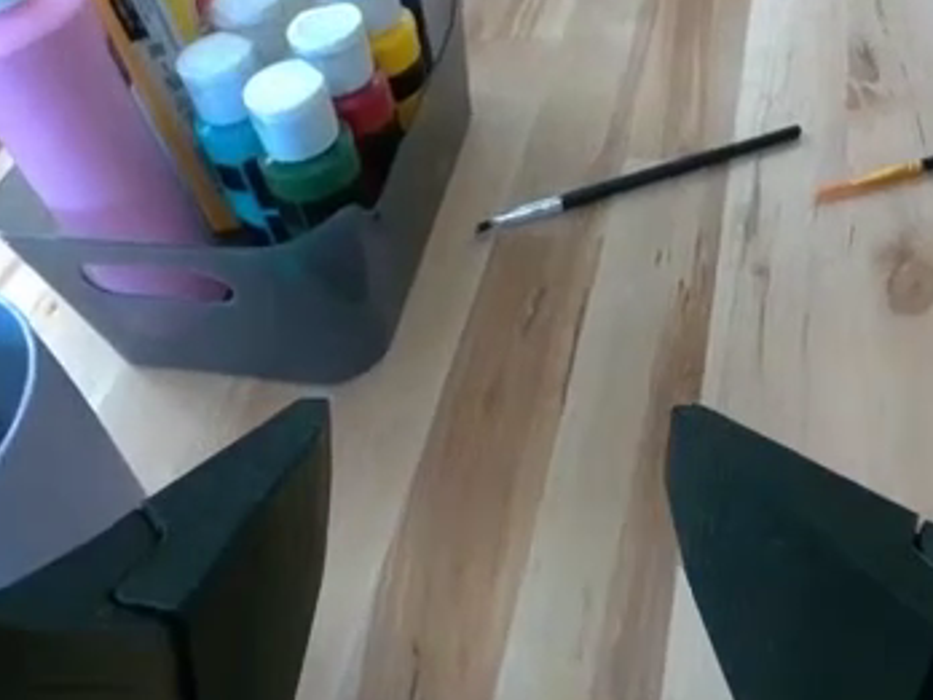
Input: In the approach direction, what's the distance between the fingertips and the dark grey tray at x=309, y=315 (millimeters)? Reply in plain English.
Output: Only counting the approach direction, the dark grey tray at x=309, y=315 is forward of the fingertip plane by 178 mm.
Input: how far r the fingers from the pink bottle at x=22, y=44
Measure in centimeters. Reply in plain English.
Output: The gap between the jaw tips and the pink bottle at x=22, y=44 is about 21.9 cm.
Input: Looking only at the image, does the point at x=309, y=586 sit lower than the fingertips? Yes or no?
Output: Yes.
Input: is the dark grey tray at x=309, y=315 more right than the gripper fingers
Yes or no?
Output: no
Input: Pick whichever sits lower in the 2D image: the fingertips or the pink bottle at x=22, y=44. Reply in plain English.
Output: In the 2D image, the fingertips appear lower than the pink bottle at x=22, y=44.
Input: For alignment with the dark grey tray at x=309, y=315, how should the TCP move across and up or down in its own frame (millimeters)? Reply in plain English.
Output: Aligning the claw with the dark grey tray at x=309, y=315 in gripper coordinates takes 47 mm to the left and 48 mm down.
